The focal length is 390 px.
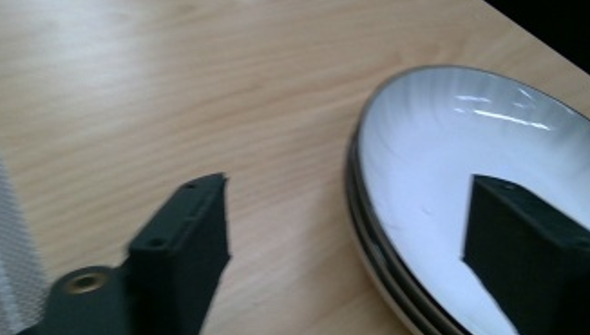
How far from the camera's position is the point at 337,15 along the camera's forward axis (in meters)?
0.339

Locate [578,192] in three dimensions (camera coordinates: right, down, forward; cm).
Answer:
(15.9, 1.4, 21.1)

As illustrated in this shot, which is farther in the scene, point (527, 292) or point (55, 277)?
point (55, 277)

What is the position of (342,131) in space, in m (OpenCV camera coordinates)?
(0.030, -0.022, 0.245)

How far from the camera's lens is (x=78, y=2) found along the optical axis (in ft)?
0.878

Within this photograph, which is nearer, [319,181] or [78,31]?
[319,181]

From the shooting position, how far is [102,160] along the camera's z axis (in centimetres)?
19.2

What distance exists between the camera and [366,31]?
0.333 m

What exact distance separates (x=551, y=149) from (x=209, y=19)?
0.798 ft

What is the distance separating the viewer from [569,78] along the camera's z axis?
37.0 cm

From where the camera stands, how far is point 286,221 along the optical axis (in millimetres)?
192

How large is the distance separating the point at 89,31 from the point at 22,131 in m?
0.089

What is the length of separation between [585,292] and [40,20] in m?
0.296

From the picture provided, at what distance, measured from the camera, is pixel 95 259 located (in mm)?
160

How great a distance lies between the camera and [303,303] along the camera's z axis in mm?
167

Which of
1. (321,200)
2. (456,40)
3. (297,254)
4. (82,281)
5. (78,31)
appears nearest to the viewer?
(82,281)

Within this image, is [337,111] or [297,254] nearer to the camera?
[297,254]

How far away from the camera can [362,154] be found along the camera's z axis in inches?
6.48

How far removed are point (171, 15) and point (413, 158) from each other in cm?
19.7

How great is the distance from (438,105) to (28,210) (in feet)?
0.684

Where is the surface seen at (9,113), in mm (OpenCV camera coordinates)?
(-139, -26, 198)

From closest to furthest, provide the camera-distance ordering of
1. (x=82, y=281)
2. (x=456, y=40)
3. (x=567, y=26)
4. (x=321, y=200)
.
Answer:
1. (x=82, y=281)
2. (x=321, y=200)
3. (x=456, y=40)
4. (x=567, y=26)

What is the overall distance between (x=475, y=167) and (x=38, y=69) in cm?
24.5
